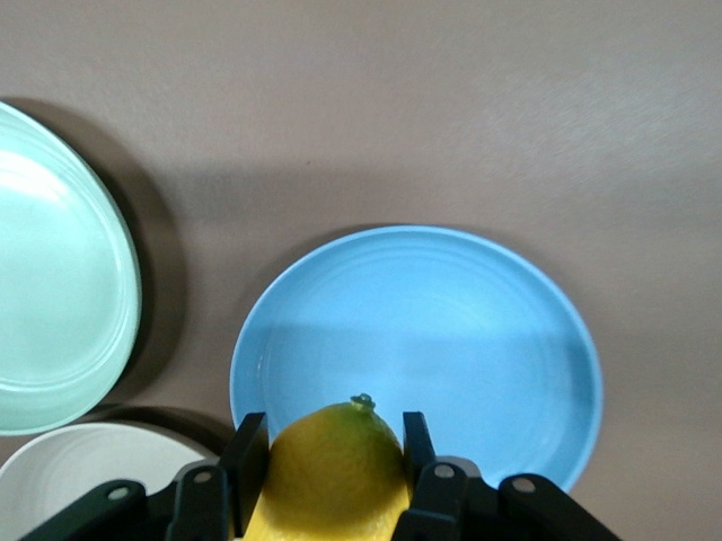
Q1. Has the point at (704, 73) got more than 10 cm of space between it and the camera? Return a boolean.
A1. true

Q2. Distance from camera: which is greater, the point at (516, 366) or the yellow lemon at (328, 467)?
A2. The point at (516, 366) is further.

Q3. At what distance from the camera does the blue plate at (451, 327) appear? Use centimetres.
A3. Its depth is about 23.5 cm.

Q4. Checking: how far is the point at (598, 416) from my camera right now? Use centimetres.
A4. It's 22.1 cm away.

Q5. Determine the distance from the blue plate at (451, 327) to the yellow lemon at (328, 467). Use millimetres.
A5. Straight line: 124 mm.

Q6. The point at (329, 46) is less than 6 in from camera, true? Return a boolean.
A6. false

